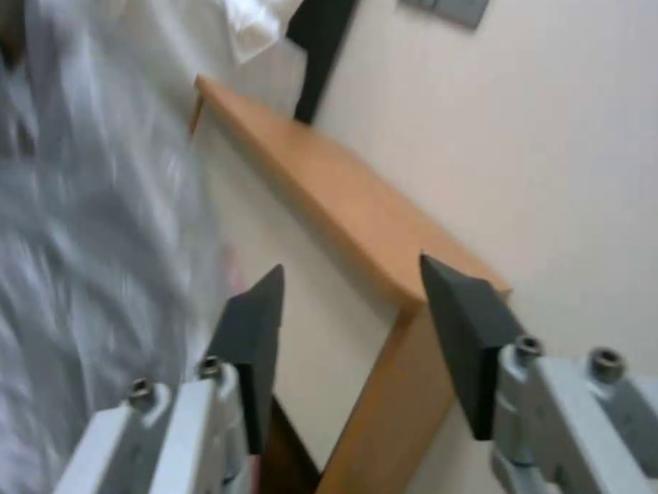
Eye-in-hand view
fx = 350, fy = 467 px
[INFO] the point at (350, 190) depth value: 41.9cm
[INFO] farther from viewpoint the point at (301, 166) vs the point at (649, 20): The point at (649, 20)
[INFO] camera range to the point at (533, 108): 51.2cm
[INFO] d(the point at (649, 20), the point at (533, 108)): 13.7cm
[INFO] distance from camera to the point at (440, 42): 60.5cm
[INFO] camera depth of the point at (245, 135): 38.1cm
